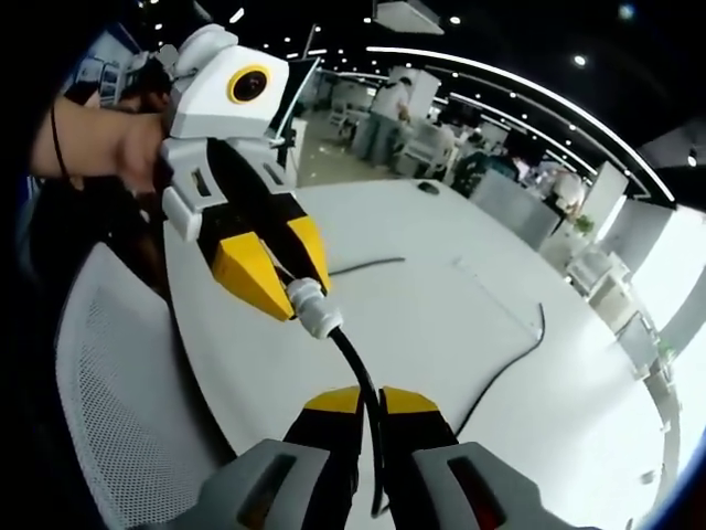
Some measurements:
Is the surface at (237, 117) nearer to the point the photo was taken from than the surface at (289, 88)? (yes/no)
yes
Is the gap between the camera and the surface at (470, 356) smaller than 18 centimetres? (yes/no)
no
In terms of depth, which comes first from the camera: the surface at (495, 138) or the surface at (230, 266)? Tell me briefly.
The surface at (230, 266) is closer to the camera.
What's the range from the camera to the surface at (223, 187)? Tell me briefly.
Somewhere near 11.2 centimetres.
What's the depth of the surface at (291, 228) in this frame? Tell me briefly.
Roughly 12.8 centimetres from the viewpoint.
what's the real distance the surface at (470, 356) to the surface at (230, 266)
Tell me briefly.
Best guess: 38.3 centimetres.
